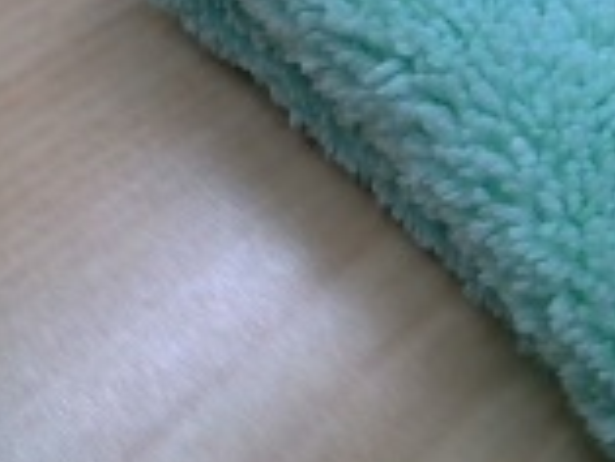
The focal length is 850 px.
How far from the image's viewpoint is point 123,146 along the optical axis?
0.108m

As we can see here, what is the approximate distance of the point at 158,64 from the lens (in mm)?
115

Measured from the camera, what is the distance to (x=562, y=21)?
0.316ft

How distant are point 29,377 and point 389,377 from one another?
0.042m

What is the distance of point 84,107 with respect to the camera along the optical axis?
110 millimetres

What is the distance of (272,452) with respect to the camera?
3.71 inches

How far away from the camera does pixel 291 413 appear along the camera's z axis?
0.317 ft

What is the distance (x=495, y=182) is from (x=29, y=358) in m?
0.055

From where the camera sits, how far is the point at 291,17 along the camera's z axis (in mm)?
94

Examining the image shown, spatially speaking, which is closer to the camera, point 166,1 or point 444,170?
point 444,170

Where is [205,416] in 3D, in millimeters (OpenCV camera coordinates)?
(-12, 21, 95)

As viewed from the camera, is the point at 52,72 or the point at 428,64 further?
the point at 52,72

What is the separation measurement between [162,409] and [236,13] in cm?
4.8

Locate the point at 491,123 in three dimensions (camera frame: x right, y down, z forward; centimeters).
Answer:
(1.8, -1.1, 8.9)

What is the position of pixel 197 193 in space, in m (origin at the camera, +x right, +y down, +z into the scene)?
(-0.014, -0.005, 0.107)

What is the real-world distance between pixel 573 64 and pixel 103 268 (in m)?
0.058

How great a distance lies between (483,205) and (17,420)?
0.182 feet

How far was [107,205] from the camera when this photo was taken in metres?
0.105

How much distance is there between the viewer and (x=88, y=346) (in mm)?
97

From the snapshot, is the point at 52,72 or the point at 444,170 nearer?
the point at 444,170

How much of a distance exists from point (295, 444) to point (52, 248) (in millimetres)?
37
